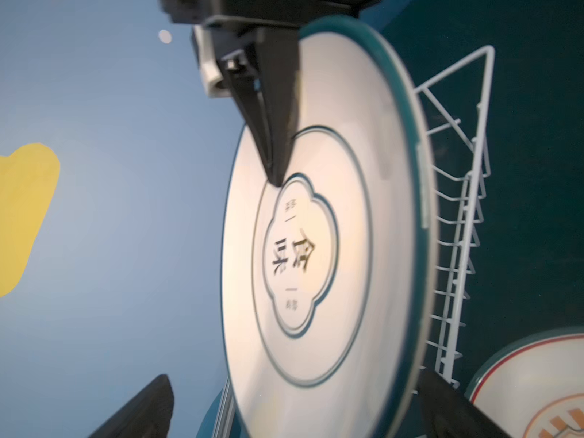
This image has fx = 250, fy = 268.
pixel (x=149, y=355) or pixel (x=278, y=22) in front	Pixel (x=278, y=22)
deeper object, pixel (x=269, y=290) vs pixel (x=463, y=422)	Pixel (x=269, y=290)
pixel (x=224, y=266) camera depth	9 inches
